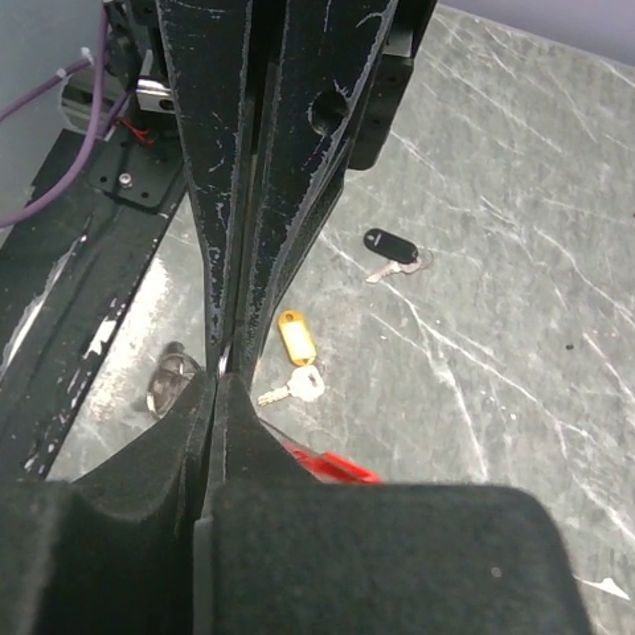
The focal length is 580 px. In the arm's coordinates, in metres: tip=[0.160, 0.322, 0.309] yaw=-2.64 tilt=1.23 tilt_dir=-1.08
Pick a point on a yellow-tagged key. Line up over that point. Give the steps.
Yellow-tagged key: at (293, 323)
Where the gripper would land: (212, 481)
Offset right in the image ≈ 0.063 m
Offset up in the image ≈ 0.126 m
Image right, in the arm's axes = (cos(yaw), sin(yaw)) = (cos(-2.64), sin(-2.64)) = (-0.877, -0.481)
Image up, in the arm's axes = (-sin(yaw), cos(yaw)) = (0.481, -0.877)
Move = offset right * image right + offset up * image up = 0.063 * (-0.877, -0.481) + 0.126 * (0.481, -0.877) = (0.005, -0.141) m
Goal = tip + move = (0.160, 0.322) + (0.005, -0.141) = (0.165, 0.181) m
Distance to move = sqrt(0.005^2 + (-0.141)^2) = 0.141 m
Lined up to begin with (within 0.02 m)? 0.141 >= 0.02, so no
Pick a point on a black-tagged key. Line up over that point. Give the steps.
Black-tagged key: at (386, 244)
Where the gripper would land: (212, 481)
Offset right in the image ≈ 0.149 m
Offset up in the image ≈ 0.202 m
Image right, in the arm's axes = (cos(yaw), sin(yaw)) = (cos(-2.64), sin(-2.64)) = (-0.877, -0.481)
Image up, in the arm's axes = (-sin(yaw), cos(yaw)) = (0.481, -0.877)
Move = offset right * image right + offset up * image up = 0.149 * (-0.877, -0.481) + 0.202 * (0.481, -0.877) = (-0.034, -0.249) m
Goal = tip + move = (0.160, 0.322) + (-0.034, -0.249) = (0.126, 0.073) m
Distance to move = sqrt((-0.034)^2 + (-0.249)^2) = 0.251 m
Lined up to begin with (within 0.02 m)? 0.251 >= 0.02, so no
